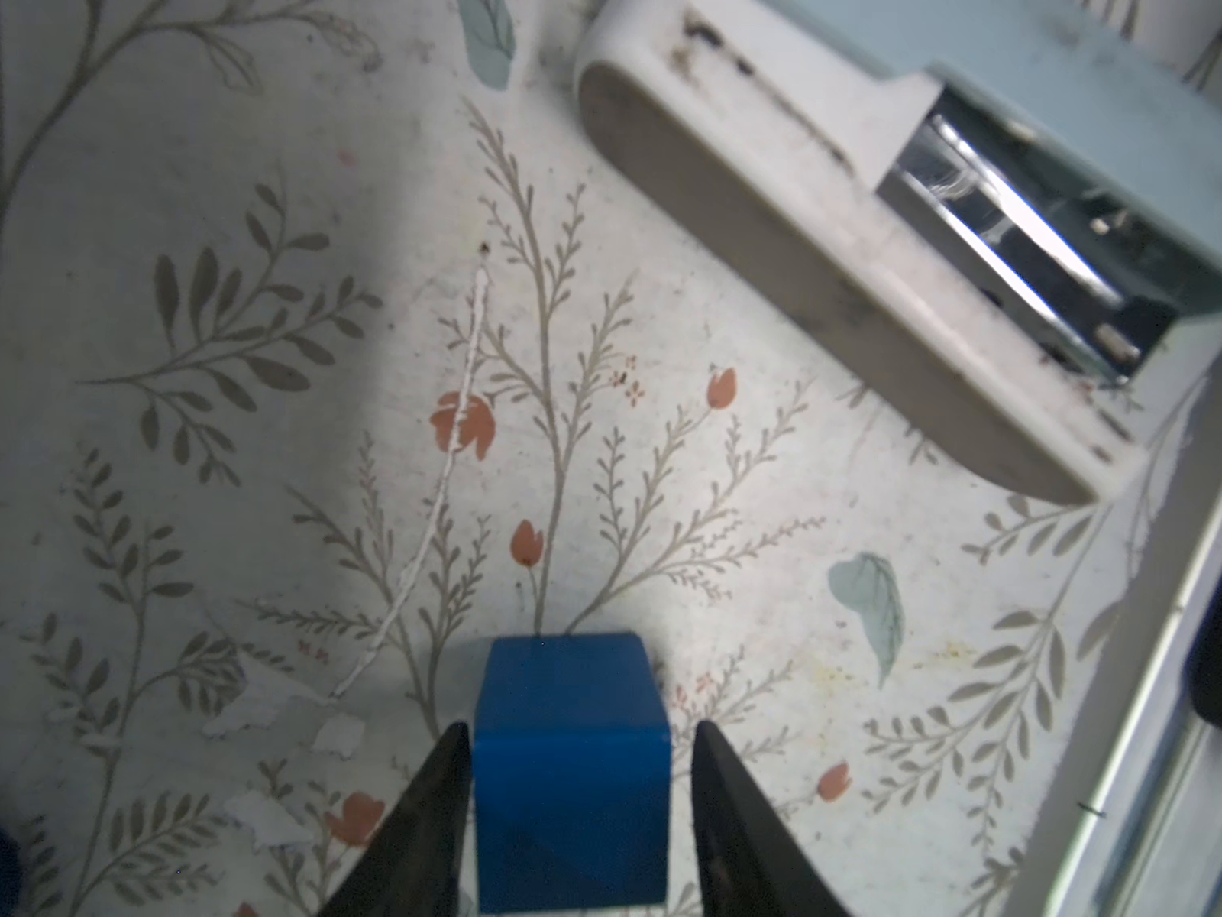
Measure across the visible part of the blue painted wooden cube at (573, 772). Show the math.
Real size ≈ 2.9 cm
Endpoints: (474, 776), (670, 769)
Size in the image = sqrt((670 - 474)^2 + (776 - 769)^2) = 196 px
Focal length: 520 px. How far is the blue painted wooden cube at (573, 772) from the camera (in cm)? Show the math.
Depth = focal length * real size / size in the image = 520 * 2.9 / 196 = 7.7 cm
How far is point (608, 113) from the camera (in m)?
0.08
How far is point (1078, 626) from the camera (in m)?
0.11
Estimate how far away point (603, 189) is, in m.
0.09
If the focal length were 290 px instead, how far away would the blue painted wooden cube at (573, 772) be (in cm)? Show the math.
Depth = focal length * real size / size in the image = 290 * 2.9 / 196 = 4.3 cm
